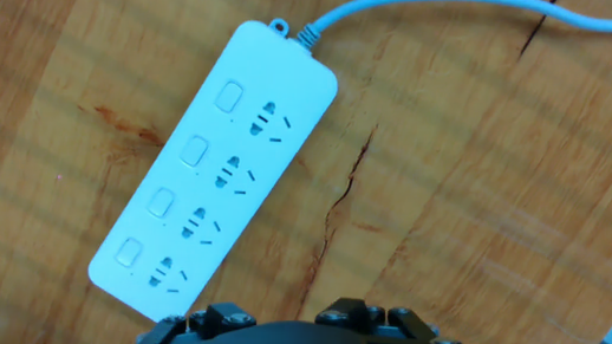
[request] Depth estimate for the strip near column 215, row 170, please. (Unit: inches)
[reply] About 13.8 in from the camera.
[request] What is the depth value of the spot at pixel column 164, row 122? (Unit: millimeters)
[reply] The spot at pixel column 164, row 122 sits about 372 mm away.
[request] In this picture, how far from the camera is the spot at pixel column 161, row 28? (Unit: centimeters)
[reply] That's 36.0 cm.
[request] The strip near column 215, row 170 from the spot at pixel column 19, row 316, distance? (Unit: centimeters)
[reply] Around 19.6 cm.
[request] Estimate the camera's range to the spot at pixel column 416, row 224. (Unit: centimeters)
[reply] Looks like 38.9 cm.
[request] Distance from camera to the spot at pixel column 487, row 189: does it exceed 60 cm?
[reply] nope
